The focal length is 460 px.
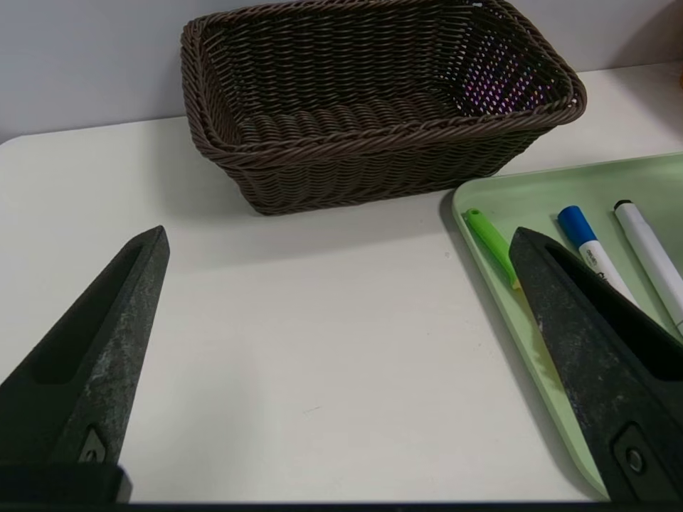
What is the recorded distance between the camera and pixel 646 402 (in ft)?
0.253

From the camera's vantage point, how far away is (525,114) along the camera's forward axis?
0.338m

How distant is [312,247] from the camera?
0.382 metres

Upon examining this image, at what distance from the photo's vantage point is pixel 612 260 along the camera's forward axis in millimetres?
383

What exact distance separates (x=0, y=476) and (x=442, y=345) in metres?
0.305

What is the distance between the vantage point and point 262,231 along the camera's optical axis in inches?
15.36

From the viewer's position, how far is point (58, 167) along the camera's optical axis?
431 mm

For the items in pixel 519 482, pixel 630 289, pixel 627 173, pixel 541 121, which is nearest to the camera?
pixel 519 482

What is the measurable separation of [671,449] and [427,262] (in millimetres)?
306

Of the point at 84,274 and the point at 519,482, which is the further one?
the point at 84,274

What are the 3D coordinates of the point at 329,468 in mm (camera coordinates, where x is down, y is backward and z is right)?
(131, -283, -8)

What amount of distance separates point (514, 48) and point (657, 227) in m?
0.194

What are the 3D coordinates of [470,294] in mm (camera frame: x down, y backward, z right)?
(29, -361, 97)

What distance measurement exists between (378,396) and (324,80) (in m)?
0.316

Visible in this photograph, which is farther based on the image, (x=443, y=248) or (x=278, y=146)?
(x=443, y=248)

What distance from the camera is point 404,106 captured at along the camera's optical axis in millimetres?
486

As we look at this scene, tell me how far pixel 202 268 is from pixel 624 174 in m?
0.387

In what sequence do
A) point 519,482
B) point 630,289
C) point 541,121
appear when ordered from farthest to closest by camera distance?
point 630,289, point 541,121, point 519,482

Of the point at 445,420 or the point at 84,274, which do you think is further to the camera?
the point at 84,274

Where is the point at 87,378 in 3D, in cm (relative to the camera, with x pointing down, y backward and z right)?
(2.0, -7.0, -4.1)

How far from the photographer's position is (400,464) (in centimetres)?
28.7

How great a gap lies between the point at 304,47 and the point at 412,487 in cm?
38.2

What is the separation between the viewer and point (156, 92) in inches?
18.05
